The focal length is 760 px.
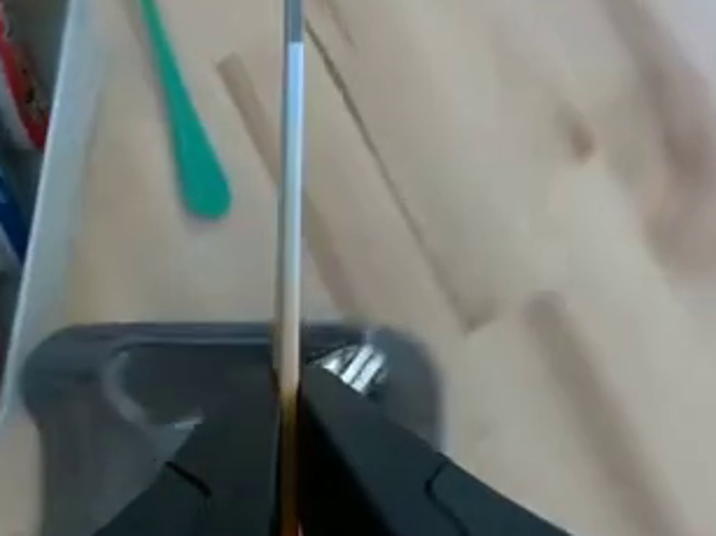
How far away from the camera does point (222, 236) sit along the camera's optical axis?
12.89 inches

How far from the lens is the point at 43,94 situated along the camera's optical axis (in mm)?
302

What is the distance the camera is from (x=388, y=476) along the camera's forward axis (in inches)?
2.96

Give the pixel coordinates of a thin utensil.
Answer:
(288, 143)

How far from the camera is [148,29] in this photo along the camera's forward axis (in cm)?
32.8

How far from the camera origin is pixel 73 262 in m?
0.317

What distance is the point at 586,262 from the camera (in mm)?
349

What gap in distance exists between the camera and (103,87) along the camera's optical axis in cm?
32.4

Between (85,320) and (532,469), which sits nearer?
(85,320)

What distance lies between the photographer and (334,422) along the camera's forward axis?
8.8 cm

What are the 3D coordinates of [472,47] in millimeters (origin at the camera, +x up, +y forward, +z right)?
(96, 348, 48)

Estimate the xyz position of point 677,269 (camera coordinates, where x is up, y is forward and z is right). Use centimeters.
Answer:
(-0.1, 35.5, 13.5)

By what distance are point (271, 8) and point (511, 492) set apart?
0.235 metres

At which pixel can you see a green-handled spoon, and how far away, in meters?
[171, 80], 0.327 meters

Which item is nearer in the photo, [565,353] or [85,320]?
[85,320]

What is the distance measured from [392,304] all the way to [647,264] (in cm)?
11.1

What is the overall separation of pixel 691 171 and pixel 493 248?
9.2cm

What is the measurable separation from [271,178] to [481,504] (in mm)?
272
